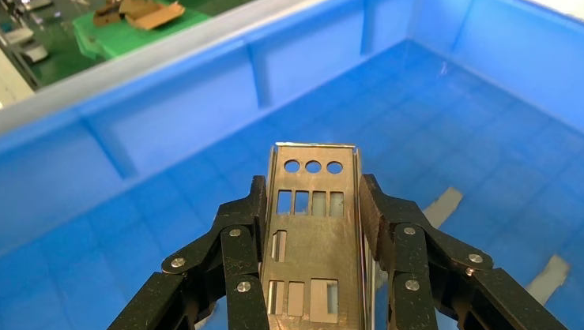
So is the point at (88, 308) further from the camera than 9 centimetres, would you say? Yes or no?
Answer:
Yes
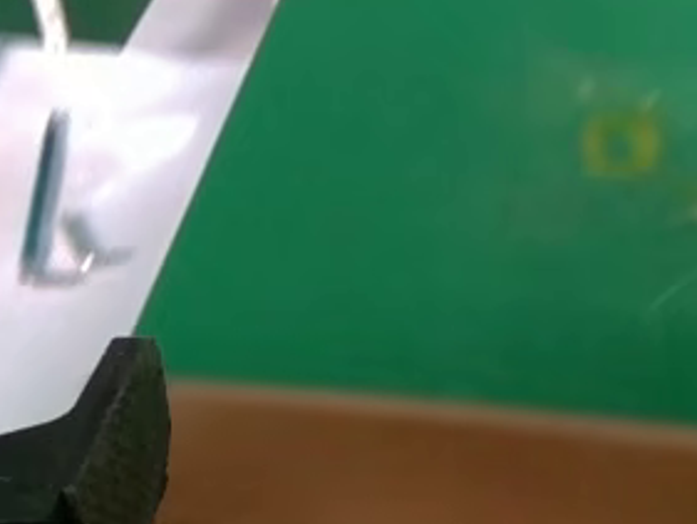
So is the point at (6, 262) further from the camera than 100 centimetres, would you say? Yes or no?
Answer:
No
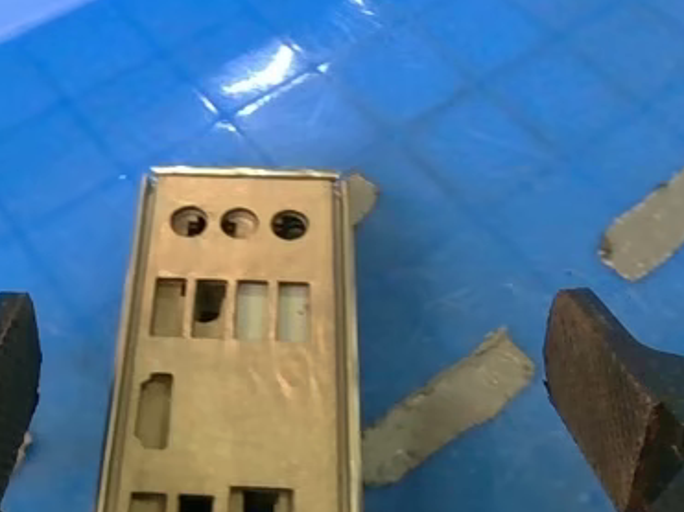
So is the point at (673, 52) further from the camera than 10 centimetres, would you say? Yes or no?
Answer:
Yes
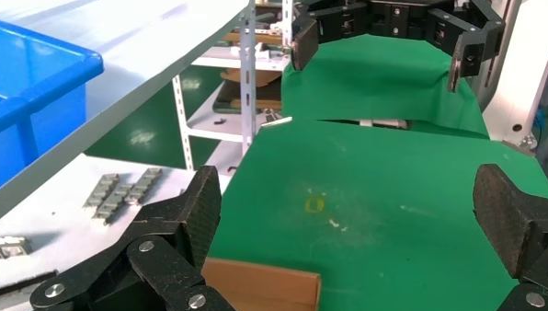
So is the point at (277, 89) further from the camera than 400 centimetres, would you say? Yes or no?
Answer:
No
